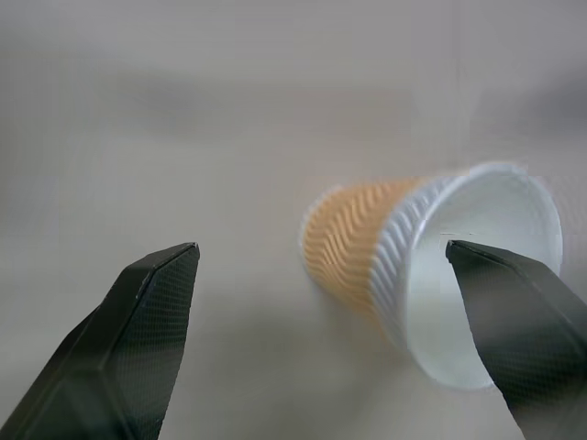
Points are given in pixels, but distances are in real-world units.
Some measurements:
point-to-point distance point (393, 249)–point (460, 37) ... 7.3 inches
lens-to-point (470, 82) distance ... 9.4 inches
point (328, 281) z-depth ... 6.8 inches
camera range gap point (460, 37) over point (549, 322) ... 6.4 inches
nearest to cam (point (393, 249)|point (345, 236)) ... point (393, 249)
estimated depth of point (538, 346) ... 2.7 inches
